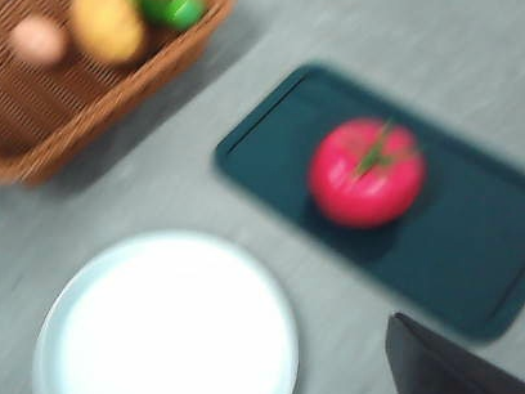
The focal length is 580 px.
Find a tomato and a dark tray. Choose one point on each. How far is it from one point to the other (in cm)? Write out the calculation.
Tomato: at (366, 173), depth ≈ 42.3 cm
Dark tray: at (483, 231), depth ≈ 45.6 cm
Difference across the image ≈ 11.1 cm
Depth difference = 45.6 - 42.3 = 3.3 cm
Straight-line distance = √(difference across the image² + depth difference²) = √(11.1² + 3.3²) = 11.6 cm
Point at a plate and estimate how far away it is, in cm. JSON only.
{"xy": [166, 359], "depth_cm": 42.9}
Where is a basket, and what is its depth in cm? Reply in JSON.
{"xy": [12, 119], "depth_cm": 55.5}
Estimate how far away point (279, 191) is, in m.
0.492
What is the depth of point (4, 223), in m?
0.507
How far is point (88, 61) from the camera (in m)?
0.584
